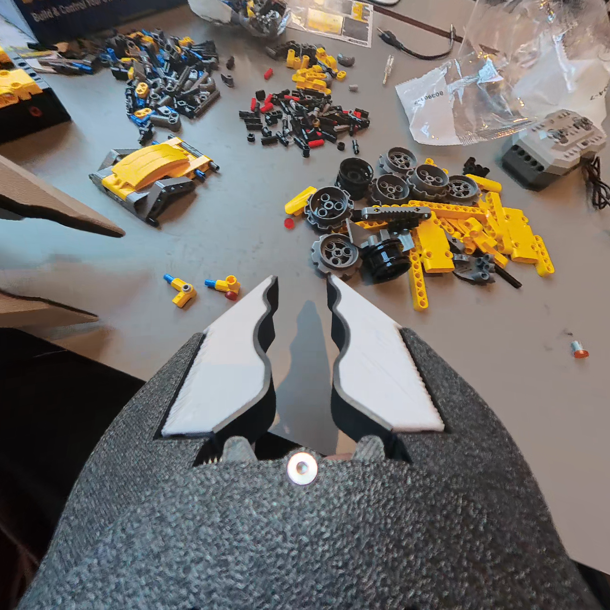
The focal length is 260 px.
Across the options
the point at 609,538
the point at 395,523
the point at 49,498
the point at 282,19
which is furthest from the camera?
the point at 282,19

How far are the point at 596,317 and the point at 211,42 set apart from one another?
470 millimetres

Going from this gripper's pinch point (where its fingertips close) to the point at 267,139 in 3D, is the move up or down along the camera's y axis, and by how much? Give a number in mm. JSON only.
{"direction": "up", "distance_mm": 143}

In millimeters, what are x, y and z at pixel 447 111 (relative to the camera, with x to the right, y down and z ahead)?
(149, -202, 268)

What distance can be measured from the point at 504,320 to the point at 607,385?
85mm

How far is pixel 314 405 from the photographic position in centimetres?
16.1

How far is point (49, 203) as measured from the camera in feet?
0.433

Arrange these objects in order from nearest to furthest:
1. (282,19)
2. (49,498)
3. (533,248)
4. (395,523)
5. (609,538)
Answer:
(395,523)
(609,538)
(49,498)
(533,248)
(282,19)

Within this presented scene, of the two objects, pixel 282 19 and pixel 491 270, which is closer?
pixel 491 270

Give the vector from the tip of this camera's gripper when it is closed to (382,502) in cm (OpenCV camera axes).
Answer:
(1.5, 5.0, -10.6)

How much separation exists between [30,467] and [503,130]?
1.678ft

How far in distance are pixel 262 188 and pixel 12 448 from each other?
0.935ft

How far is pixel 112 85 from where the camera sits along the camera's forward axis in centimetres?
24.9

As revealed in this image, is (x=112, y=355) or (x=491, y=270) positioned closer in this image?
(x=112, y=355)

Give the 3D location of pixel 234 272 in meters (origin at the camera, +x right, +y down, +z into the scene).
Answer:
(-0.053, -0.024, 0.190)

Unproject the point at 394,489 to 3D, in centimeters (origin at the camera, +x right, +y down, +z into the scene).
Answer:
(1.7, 3.5, 4.9)

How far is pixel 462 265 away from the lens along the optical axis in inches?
8.58

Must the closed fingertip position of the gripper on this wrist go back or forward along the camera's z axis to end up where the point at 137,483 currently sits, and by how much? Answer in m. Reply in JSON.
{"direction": "back", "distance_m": 0.100}

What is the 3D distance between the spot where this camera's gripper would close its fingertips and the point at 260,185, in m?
0.124

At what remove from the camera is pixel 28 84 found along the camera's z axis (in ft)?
0.624

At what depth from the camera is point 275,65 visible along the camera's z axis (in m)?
0.298

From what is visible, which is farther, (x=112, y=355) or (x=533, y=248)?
(x=533, y=248)

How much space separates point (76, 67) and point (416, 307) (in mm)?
382

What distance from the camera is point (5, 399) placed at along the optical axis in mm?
215

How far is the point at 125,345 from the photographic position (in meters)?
0.160

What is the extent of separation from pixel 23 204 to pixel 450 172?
333 millimetres

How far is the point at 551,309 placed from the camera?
214 mm
